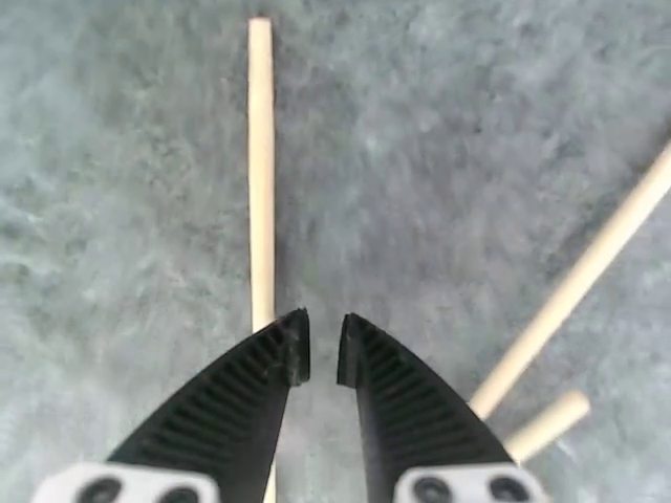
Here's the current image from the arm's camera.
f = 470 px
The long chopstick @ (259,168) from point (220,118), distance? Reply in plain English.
Roughly 0.016 meters in a straight line.
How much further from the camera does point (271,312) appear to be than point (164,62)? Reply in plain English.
About 0.023 meters further away.
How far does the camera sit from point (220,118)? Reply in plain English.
Depth: 0.124 meters.
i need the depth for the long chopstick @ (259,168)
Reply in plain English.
It's roughly 0.124 meters from the lens.
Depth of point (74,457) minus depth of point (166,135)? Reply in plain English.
by 0.053 meters
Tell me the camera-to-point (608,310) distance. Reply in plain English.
The depth is 0.133 meters.
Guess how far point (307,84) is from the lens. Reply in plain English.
About 0.118 meters from the camera.
